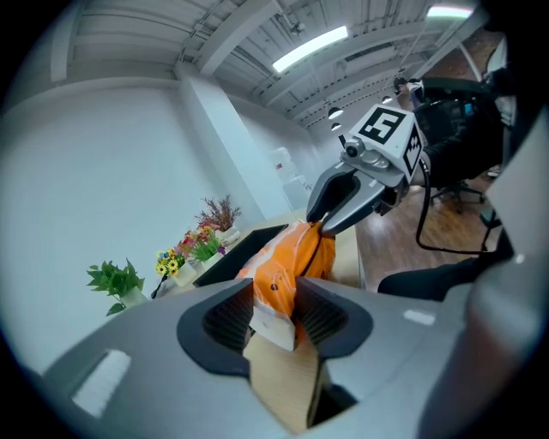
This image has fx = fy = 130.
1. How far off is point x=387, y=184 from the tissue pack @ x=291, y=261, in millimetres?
141 millimetres
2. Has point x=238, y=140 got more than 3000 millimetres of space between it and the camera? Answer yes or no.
no
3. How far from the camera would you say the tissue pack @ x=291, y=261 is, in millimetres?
119 millimetres
